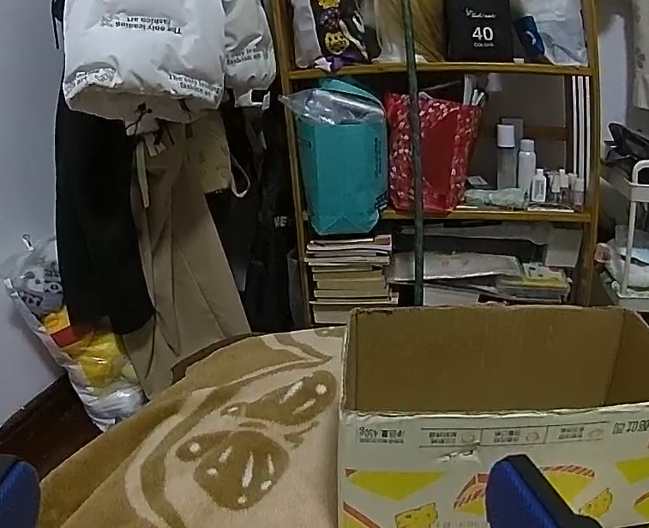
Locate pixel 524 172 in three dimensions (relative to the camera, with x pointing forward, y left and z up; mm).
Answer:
(1168, -470, 218)

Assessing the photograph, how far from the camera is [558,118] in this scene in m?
1.250

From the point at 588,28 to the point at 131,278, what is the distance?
1.118 meters

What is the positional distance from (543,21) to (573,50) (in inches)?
3.41

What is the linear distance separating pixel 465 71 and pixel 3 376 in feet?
4.052

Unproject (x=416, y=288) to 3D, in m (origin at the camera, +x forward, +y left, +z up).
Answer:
(1.130, -0.198, -0.050)

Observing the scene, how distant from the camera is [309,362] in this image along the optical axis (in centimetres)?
60.0

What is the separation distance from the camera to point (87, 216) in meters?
0.973

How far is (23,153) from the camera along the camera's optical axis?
1.075 meters

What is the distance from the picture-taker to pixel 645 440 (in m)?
0.275

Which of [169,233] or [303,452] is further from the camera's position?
[169,233]

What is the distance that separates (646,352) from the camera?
14.02 inches

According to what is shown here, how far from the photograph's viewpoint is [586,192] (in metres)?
1.099

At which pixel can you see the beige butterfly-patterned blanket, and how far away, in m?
(135, 520), 0.360 m

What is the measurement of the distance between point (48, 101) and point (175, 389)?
931 millimetres

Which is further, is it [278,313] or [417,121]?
[278,313]

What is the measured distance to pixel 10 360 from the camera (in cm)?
106.6

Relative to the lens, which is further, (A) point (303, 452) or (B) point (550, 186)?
(B) point (550, 186)
